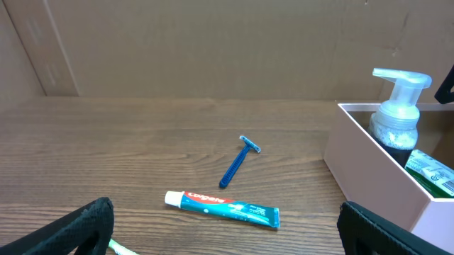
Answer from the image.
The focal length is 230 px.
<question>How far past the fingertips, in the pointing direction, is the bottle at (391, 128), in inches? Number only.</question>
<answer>6.5</answer>
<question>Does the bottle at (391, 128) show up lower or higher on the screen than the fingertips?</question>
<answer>Higher.</answer>
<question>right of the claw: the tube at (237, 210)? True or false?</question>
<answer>True.</answer>
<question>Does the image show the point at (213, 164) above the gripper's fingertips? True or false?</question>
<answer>True.</answer>
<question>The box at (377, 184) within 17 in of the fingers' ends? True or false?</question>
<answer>True.</answer>
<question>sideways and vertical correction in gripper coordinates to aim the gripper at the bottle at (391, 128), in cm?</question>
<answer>18.9 to the right / 4.4 down</answer>
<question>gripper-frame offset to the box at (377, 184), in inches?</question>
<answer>6.3 to the right / 3.6 down / 4.9 forward</answer>
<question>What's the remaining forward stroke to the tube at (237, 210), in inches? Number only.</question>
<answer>5.4</answer>
